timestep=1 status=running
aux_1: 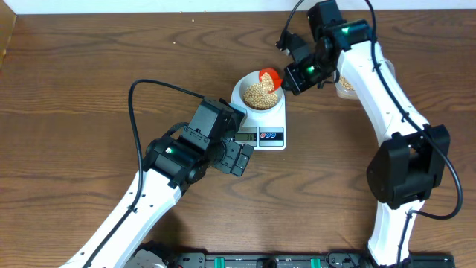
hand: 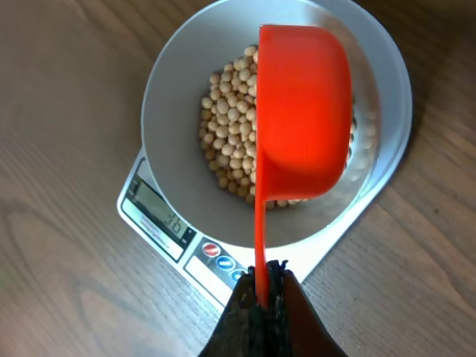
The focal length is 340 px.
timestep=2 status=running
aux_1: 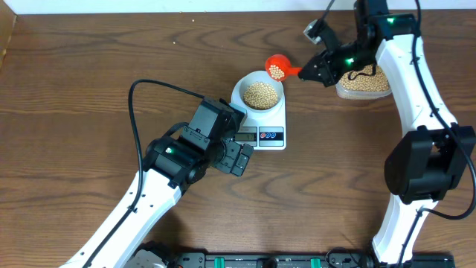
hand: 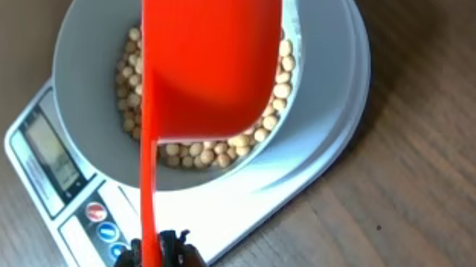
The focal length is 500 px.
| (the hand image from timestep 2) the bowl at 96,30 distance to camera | 24cm. |
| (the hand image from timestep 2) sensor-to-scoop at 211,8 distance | 10cm. |
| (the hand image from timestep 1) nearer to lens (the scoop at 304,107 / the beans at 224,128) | The scoop. |
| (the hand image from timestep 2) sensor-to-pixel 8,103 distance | 34cm. |
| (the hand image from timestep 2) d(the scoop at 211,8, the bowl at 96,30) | 16cm. |
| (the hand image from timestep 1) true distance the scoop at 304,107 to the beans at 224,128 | 11cm. |
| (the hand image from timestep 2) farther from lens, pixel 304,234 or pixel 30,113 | Pixel 30,113. |
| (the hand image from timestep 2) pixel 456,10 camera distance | 26cm. |
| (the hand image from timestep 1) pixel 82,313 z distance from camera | 34cm. |
